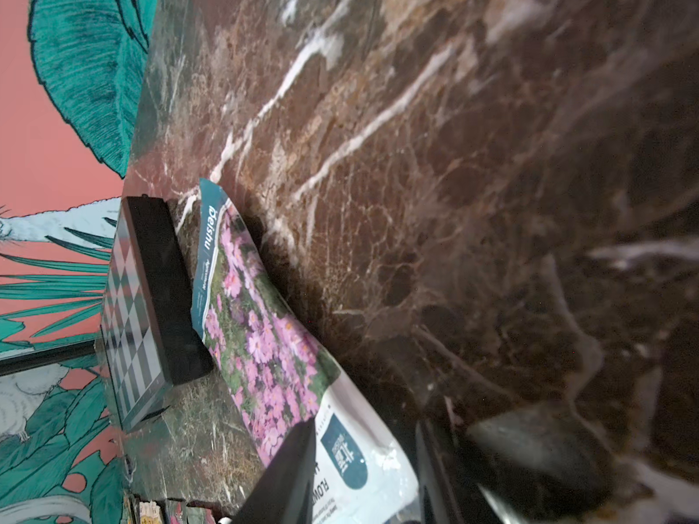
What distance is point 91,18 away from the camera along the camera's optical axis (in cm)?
24.0

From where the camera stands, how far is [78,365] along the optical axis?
0.781 m

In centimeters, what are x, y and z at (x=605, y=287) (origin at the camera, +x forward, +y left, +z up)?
(6.1, -5.5, -0.5)

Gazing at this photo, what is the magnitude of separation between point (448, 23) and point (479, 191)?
0.141 ft

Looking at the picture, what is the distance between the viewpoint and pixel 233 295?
16.3 cm

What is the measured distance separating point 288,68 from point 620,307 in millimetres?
138

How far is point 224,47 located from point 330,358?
16.3 centimetres

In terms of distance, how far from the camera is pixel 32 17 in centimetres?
22.8

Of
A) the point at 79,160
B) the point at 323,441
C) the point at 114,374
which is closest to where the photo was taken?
the point at 323,441

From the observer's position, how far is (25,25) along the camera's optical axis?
23.0 centimetres

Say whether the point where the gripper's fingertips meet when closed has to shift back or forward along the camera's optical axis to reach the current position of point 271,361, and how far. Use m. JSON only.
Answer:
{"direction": "forward", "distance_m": 0.049}

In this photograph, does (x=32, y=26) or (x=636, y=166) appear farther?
(x=32, y=26)

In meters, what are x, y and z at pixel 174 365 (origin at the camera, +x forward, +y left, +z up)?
(0.204, 0.119, -0.066)

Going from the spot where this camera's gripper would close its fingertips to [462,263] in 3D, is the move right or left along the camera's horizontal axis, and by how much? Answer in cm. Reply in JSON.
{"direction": "right", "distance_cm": 2.8}

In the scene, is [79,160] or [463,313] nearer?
[463,313]

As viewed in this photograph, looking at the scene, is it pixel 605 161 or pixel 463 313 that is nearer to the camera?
pixel 605 161

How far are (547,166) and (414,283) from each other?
46 millimetres

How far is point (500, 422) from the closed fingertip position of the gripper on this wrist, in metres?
0.042

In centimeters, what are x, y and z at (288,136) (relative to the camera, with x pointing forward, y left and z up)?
(13.3, 2.7, 5.2)

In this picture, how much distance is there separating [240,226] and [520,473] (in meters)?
0.143

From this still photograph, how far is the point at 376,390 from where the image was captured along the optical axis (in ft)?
0.359

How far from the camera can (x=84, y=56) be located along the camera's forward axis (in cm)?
25.9

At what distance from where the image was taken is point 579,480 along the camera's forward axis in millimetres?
66

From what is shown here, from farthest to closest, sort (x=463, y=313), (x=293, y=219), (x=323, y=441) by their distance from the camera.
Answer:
(x=293, y=219), (x=323, y=441), (x=463, y=313)

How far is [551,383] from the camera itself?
0.069 metres

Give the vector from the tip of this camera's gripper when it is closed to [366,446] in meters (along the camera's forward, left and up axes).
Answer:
(-0.001, -0.001, -0.003)

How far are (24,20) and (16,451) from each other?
0.851 meters
